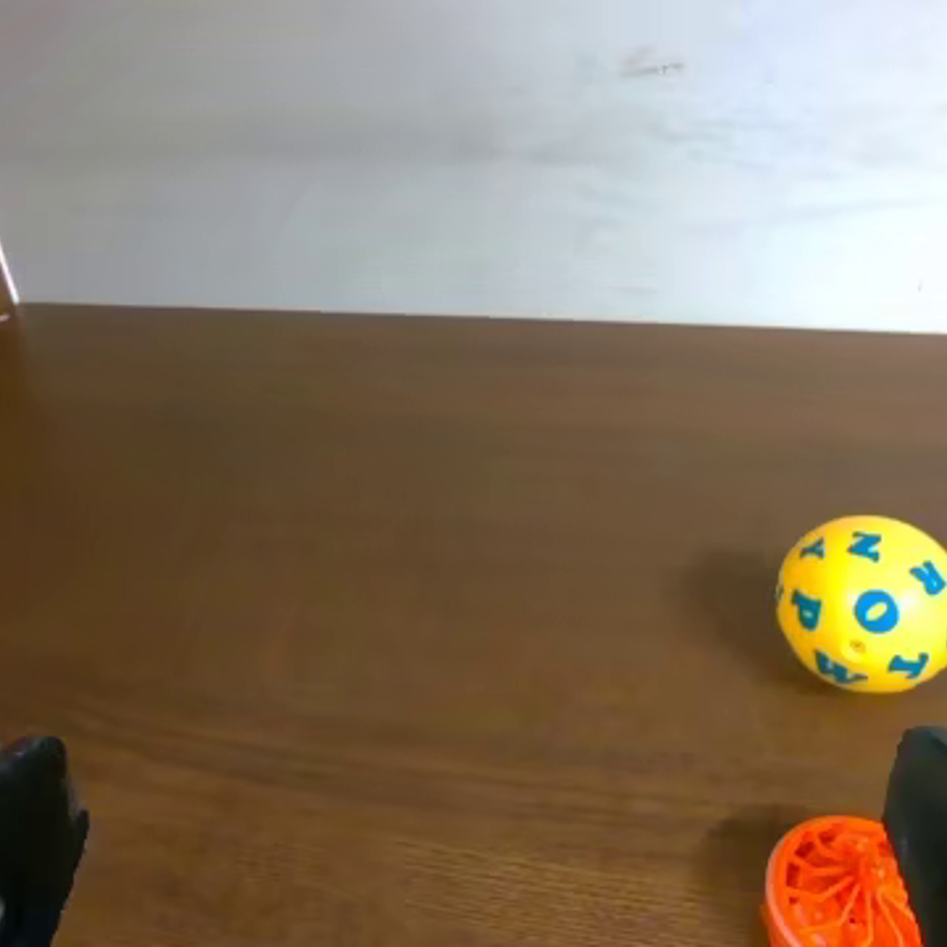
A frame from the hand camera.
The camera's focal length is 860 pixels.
Q1. Is the yellow ball lost if only the left half of the frame is kept?
A1. Yes.

Q2. Suppose the image is mirrored so that its top and bottom trade places. Is the yellow ball then on the right or left side?
A2. Right.

